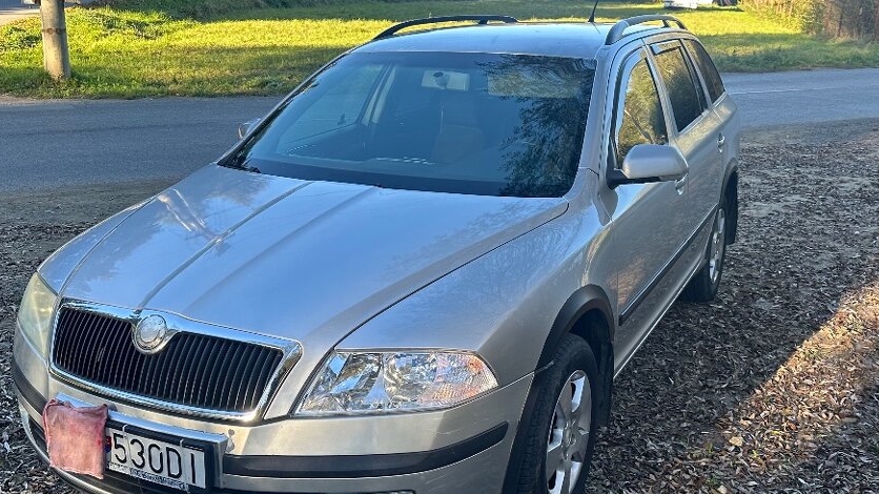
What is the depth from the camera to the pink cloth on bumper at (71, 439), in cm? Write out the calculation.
Opposite edges: (71, 403), (71, 473)
Actual size across the line of sight ≈ 22.0 cm
Size in the image = 473 - 403 = 70 px
Focal length ≈ 920 px
Depth = focal length · actual size / size in the image = 920 · 22.0 / 70 = 289.1 cm
